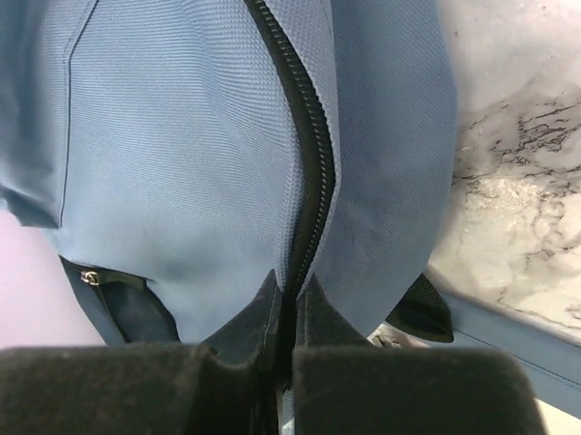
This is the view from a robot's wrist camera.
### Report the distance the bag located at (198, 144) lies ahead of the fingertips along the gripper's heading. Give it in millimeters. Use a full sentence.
The bag located at (198, 144) lies ahead of the gripper tips, along the gripper axis, by 47 mm.

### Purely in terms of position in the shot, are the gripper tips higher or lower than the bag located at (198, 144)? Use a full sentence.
The gripper tips are lower in the shot.

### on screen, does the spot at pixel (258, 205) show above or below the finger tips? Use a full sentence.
The spot at pixel (258, 205) appears above the finger tips in the shot.

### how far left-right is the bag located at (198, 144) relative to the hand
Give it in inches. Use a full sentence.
Measured left/right from the fingertips, the bag located at (198, 144) sits 1.6 in left.

